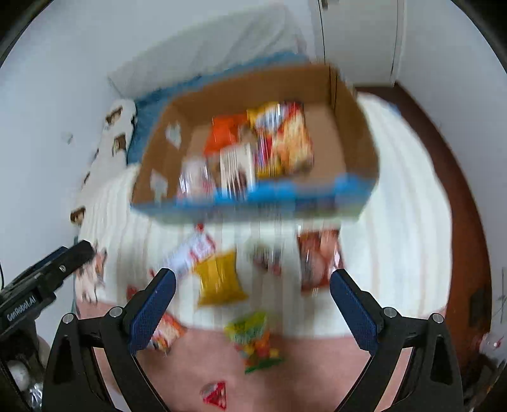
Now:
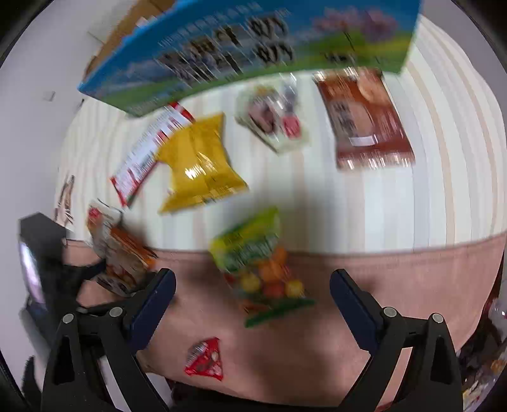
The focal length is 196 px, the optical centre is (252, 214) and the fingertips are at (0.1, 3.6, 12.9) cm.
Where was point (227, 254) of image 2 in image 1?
[236, 334]
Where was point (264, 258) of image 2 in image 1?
[257, 337]
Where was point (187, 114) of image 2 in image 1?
[210, 241]
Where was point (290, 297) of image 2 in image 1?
[271, 357]
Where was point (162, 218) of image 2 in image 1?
[193, 309]
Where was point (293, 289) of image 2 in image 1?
[273, 353]
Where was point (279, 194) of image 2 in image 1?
[267, 305]
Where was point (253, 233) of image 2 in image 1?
[252, 324]
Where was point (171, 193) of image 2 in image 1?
[201, 297]
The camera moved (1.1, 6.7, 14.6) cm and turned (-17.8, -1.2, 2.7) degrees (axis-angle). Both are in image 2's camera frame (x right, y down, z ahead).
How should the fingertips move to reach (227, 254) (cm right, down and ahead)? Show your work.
Same point in image 1: (236, 334)
Lens distortion: too large to triangulate
Estimated depth ≈ 17.8 cm
Right of the camera = (x - centre x) × depth / focal length = (227 - 252) × 17.8 / 196 = -2.3 cm
Down from the camera = (y - centre y) × depth / focal length = (254 - 214) × 17.8 / 196 = 3.6 cm
From the fingertips = (right, down, depth) - fingertips = (-2.3, 3.6, 17.8) - (0.1, 3.6, 12.9) = (-2.4, 0.0, 4.9) cm
Between the fingers? no
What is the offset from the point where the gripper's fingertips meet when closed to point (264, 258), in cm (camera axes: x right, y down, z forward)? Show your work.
Same point in image 1: (257, 337)
Lens distortion: too large to triangulate
Estimated depth ≈ 16.6 cm
Right of the camera = (x - centre x) × depth / focal length = (264 - 252) × 16.6 / 196 = 1.0 cm
Down from the camera = (y - centre y) × depth / focal length = (258 - 214) × 16.6 / 196 = 3.7 cm
From the fingertips = (right, down, depth) - fingertips = (1.0, 3.7, 16.6) - (0.1, 3.6, 12.9) = (0.9, 0.1, 3.7) cm
Between the fingers? no
